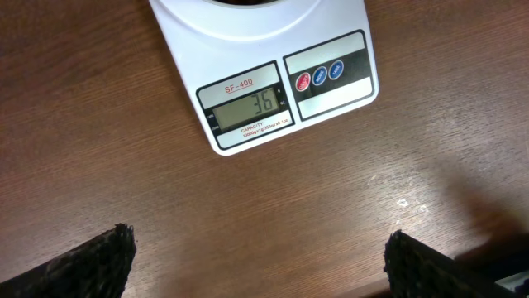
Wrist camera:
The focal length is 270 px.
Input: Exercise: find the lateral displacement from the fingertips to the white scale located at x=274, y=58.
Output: Right 0.3 in
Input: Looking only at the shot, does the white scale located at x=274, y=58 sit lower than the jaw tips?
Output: No
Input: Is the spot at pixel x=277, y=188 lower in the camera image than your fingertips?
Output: No
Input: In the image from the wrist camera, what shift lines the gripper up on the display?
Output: Left 0.3 in; up 0.3 in
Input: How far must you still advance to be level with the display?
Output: 5.6 in
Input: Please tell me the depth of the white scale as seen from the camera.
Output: 8.3 in
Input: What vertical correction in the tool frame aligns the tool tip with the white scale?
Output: Up 1.7 in
